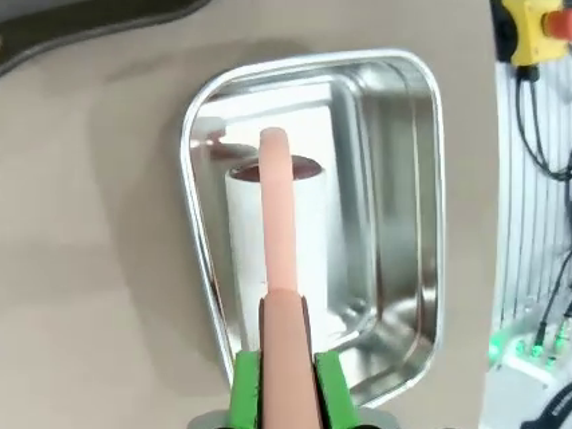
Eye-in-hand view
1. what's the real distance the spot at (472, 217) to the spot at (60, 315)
10.9 inches
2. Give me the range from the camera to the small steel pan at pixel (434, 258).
9.9 inches
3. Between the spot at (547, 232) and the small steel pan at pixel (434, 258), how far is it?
19.6 inches
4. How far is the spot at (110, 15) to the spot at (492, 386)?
26.4 inches
